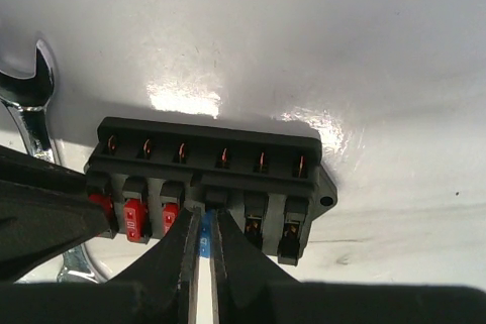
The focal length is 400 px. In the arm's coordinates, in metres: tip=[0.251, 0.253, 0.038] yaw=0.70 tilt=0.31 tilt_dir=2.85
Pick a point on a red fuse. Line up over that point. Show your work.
Red fuse: pixel (134, 210)
Spot straight below the gripper: (202, 199)
Error right in the picture ≈ -0.025 m
Error up in the picture ≈ -0.002 m
Picture right, in the arm's axes = (cos(yaw), sin(yaw)) = (cos(0.70), sin(0.70)) = (0.765, 0.644)
Picture up, in the arm's axes = (-sin(yaw), cos(yaw)) = (-0.644, 0.765)
Move = error right × picture right + error up × picture up = -0.025 × (0.765, 0.644) + (-0.002) × (-0.644, 0.765) = (-0.018, -0.018) m
Goal = tip + move = (0.251, 0.253) + (-0.018, -0.018) = (0.233, 0.235) m
Length of the move = √((-0.018)² + (-0.018)²) = 0.025 m
Lined up to begin with (within 0.02 m)? 0.025 ≥ 0.02, so no
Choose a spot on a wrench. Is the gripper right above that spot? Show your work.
Wrench: pixel (24, 94)
Spot straight below the gripper: (202, 199)
Error right in the picture ≈ -0.081 m
Error up in the picture ≈ 0.030 m
Picture right, in the arm's axes = (cos(yaw), sin(yaw)) = (cos(0.70), sin(0.70)) = (0.765, 0.644)
Picture up, in the arm's axes = (-sin(yaw), cos(yaw)) = (-0.644, 0.765)
Move = error right × picture right + error up × picture up = -0.081 × (0.765, 0.644) + 0.030 × (-0.644, 0.765) = (-0.081, -0.029) m
Goal = tip + move = (0.251, 0.253) + (-0.081, -0.029) = (0.170, 0.224) m
Length of the move = √((-0.081)² + (-0.029)²) = 0.086 m
Lined up (within 0.02 m)? 0.086 ≥ 0.02, so no
